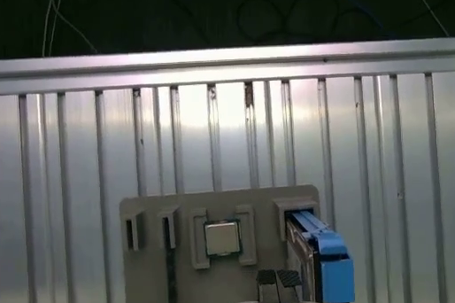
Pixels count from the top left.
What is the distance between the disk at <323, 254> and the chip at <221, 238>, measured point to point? Roughly 154 millimeters
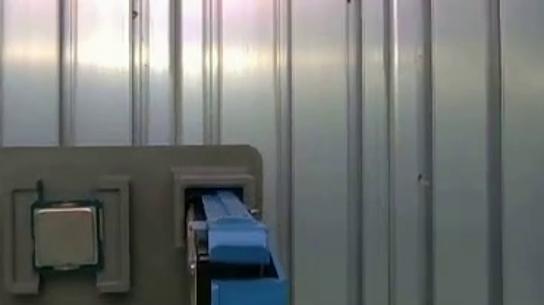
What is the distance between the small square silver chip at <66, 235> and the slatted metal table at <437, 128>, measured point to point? Roughly 210 millimeters
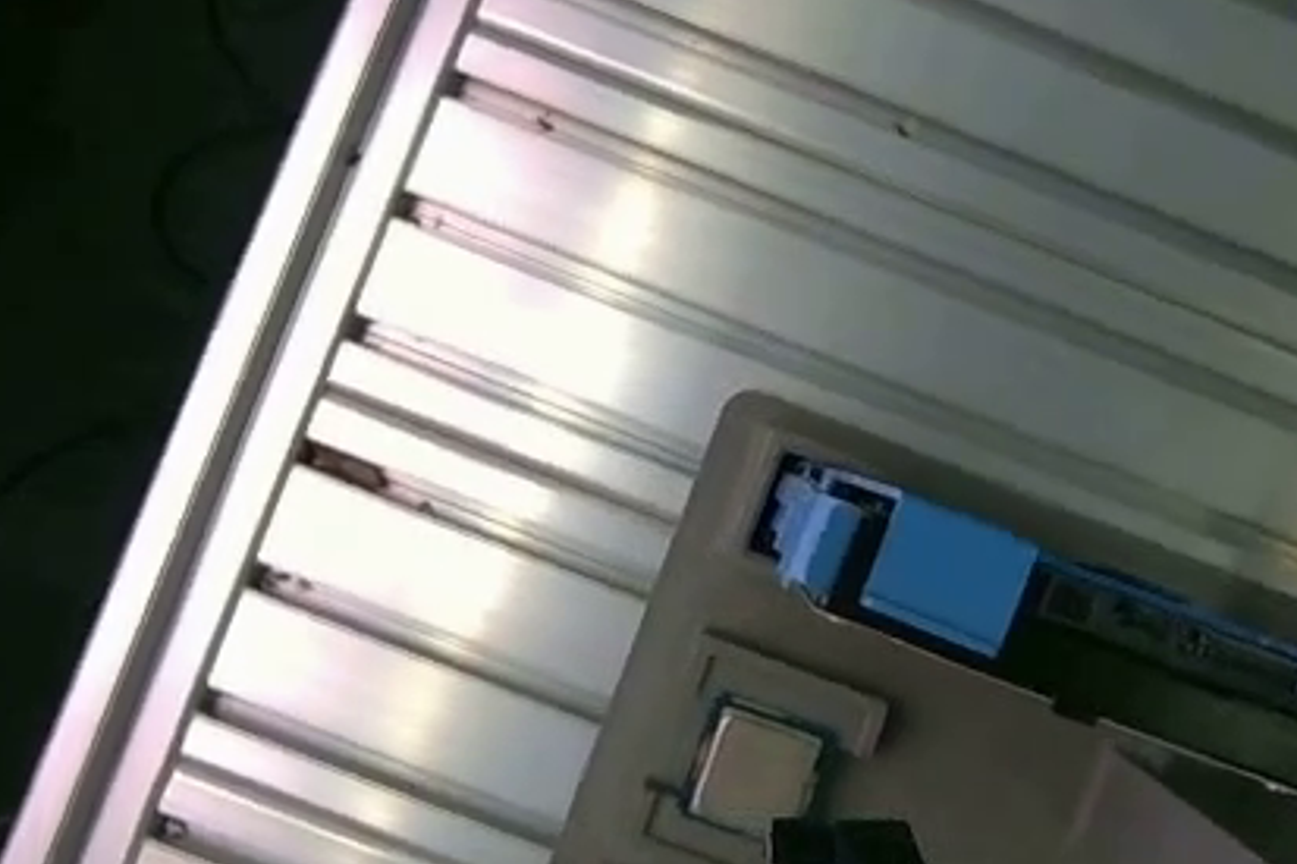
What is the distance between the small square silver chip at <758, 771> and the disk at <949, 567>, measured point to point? Roughly 159 millimeters
